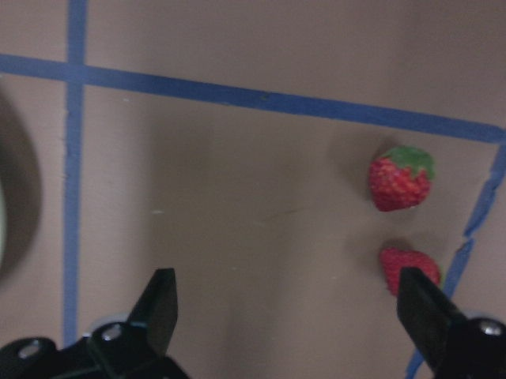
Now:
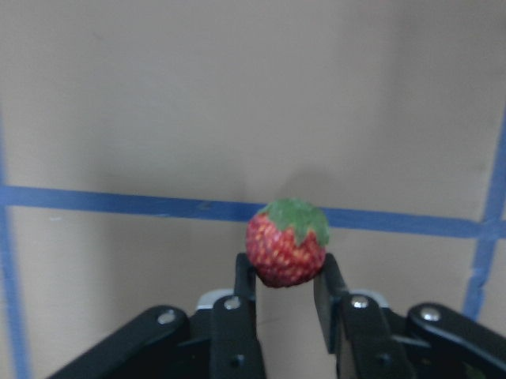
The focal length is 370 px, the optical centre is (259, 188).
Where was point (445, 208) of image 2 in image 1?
[476, 114]
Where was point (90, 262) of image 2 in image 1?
[156, 144]
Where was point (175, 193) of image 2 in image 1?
[239, 83]
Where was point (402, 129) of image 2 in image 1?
[448, 36]
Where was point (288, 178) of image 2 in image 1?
[342, 76]
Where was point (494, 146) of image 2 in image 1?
out of view
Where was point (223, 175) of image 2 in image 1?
[284, 69]
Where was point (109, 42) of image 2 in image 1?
out of view
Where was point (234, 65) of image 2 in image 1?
out of view
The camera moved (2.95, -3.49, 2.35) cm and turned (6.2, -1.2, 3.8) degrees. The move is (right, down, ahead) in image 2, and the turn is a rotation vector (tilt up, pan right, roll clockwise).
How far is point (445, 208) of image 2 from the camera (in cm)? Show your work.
Same point in image 1: (476, 114)
Lens distortion: small
Corrected for the turn = (476, 114) rotated by (-6.2, 1.2, -3.8) degrees = (479, 140)
Parallax in y = 140 - 208 = -68 px
Pixels from centre = 140 - 188 = -48 px
Depth = (focal length * move down - pixels from centre * move ahead) / parallax = (370 * (-3.49) - (-48) * 2.35) / (-68) = (-1291.3 - (-112.8)) / (-68) = -1178.5 / (-68) = 17.3 cm
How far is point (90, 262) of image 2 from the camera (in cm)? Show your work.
Same point in image 1: (156, 144)
Lens distortion: small
Corrected for the turn = (156, 144) rotated by (-6.2, 1.2, -3.8) degrees = (164, 191)
Parallax in x = 164 - 90 = 74 px
Pixels from centre = 164 - 259 = -95 px
Depth = (focal length * move right - pixels from centre * move ahead) / parallax = (370 * 2.95 - (-95) * 2.35) / 74 = (1091.5 - (-223.25)) / 74 = 1314.75 / 74 = 17.8 cm
